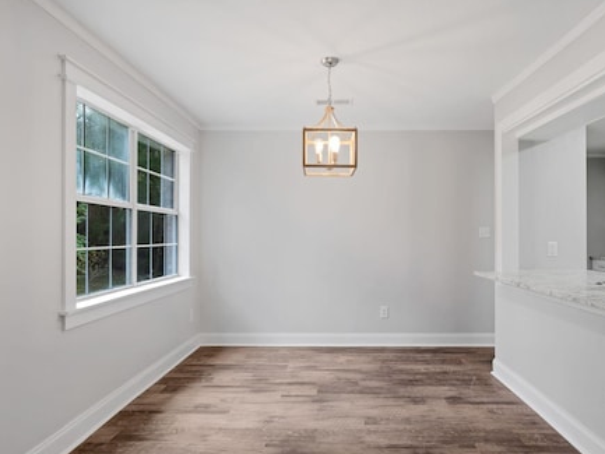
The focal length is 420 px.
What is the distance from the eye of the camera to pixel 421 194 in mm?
4671

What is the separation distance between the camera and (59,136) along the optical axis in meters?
2.47

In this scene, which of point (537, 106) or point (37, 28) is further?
point (537, 106)

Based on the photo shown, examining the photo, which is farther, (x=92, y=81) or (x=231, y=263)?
(x=231, y=263)

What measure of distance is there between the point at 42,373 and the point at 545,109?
345cm

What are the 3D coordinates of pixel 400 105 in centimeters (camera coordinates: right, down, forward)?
(93, -114, 395)

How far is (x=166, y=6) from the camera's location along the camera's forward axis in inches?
93.0

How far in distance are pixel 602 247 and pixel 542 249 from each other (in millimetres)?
3420

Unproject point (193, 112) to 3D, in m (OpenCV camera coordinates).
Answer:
(-1.08, -1.14, 4.36)

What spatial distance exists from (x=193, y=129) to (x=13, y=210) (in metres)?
2.74

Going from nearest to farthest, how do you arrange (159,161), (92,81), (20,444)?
(20,444) → (92,81) → (159,161)

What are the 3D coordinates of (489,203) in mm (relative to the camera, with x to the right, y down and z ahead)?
(2122, -267, 4616)

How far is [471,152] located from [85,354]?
414 cm

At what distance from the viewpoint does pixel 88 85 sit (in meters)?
2.71

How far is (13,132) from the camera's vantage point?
2131mm

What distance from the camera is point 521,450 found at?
7.63 feet

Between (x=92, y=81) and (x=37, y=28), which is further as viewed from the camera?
(x=92, y=81)

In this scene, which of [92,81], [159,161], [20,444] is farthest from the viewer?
[159,161]

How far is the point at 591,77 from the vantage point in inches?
88.9

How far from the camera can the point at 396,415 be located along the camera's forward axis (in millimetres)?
2844

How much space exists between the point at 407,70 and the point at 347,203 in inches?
74.0

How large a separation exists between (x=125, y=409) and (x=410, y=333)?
295cm

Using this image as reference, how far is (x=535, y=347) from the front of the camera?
2928 mm
